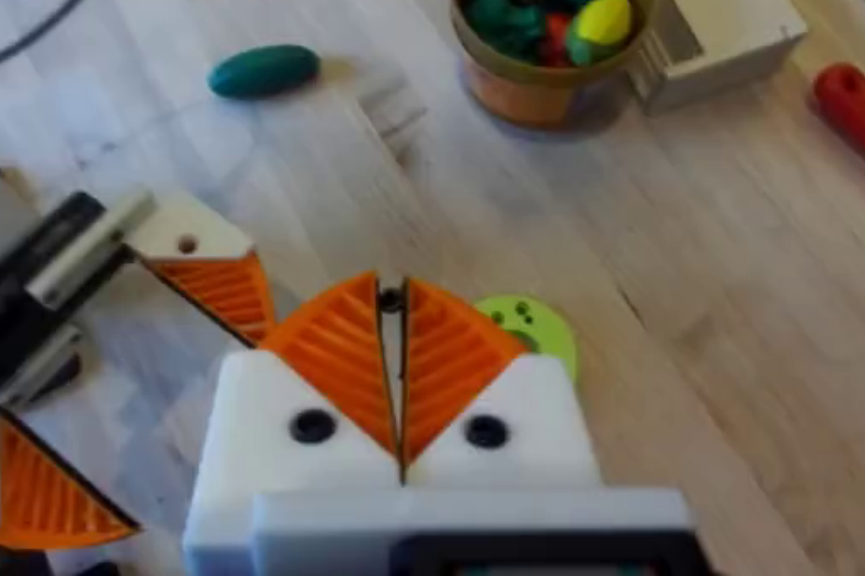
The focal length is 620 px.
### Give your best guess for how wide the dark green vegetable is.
About 4.1 cm

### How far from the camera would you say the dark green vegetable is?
About 49.9 cm

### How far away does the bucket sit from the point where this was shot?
About 44.6 cm

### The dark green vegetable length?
About 9.4 cm

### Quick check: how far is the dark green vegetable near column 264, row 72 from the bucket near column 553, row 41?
About 22.4 cm

